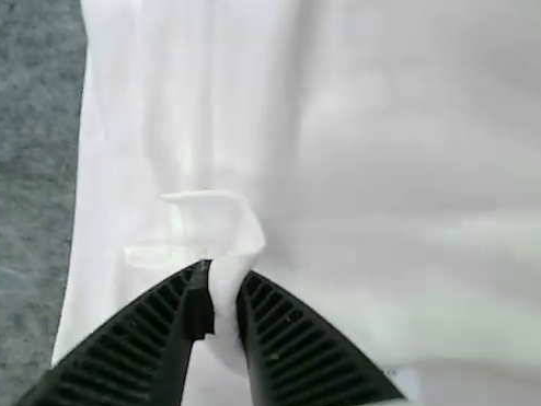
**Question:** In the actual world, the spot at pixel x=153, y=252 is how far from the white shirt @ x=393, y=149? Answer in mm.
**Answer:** About 71 mm.

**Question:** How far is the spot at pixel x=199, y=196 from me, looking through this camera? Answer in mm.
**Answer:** About 136 mm.

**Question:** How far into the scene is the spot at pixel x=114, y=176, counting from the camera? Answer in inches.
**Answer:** About 5.4 in.

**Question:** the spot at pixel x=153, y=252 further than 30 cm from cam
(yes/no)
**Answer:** No.

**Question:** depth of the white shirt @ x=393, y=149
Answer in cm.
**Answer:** About 13.5 cm.

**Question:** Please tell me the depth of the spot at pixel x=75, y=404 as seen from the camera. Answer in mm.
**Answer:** About 80 mm.

